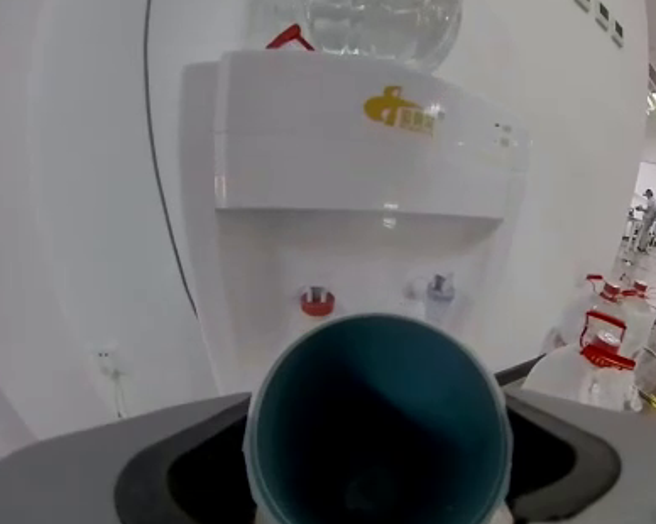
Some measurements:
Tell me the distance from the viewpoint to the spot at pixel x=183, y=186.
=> 16.1 cm
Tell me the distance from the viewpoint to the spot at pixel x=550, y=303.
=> 72.8 cm
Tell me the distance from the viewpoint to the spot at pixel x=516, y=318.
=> 70.8 cm
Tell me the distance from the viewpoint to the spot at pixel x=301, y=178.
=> 16.7 cm
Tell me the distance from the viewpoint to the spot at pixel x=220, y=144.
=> 15.3 cm
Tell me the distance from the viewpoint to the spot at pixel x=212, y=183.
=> 16.1 cm
